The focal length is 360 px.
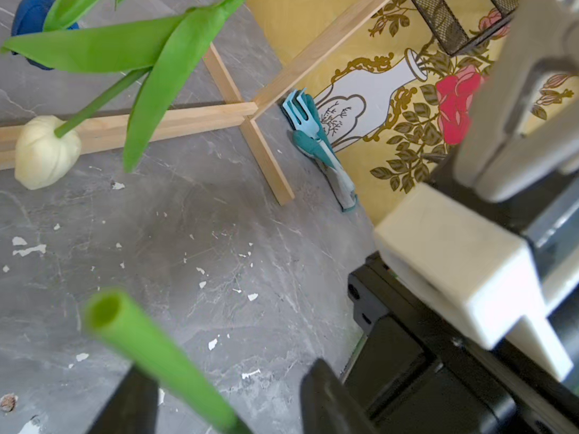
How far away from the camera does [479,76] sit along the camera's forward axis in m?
0.675

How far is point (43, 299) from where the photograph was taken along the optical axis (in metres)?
0.245

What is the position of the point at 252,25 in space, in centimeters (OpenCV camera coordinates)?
(-7.9, -37.6, 70.8)

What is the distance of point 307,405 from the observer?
0.323ft

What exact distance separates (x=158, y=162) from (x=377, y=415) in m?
0.316

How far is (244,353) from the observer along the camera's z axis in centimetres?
37.9

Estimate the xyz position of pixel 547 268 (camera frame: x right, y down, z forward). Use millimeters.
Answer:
(67, 12, 112)

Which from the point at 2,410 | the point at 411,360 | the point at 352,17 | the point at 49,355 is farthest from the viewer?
the point at 352,17

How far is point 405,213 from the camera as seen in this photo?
112 mm

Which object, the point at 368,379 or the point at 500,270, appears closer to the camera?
the point at 500,270

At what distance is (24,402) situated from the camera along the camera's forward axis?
8.58 inches

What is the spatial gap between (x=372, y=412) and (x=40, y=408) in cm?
21.3

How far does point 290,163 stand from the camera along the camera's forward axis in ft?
1.978

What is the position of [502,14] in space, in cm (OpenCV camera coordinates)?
(32.5, -30.0, 60.1)

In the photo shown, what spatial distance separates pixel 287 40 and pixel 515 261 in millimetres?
797

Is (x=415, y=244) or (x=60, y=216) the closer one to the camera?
(x=415, y=244)

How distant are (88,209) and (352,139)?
0.608 m

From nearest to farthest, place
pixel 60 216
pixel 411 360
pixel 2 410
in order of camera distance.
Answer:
1. pixel 411 360
2. pixel 2 410
3. pixel 60 216

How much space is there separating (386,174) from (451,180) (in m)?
0.698

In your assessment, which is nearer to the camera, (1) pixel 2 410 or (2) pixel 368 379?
(2) pixel 368 379

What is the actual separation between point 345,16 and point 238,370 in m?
0.381

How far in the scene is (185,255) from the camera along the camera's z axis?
1.192ft

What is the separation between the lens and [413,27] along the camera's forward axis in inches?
27.22
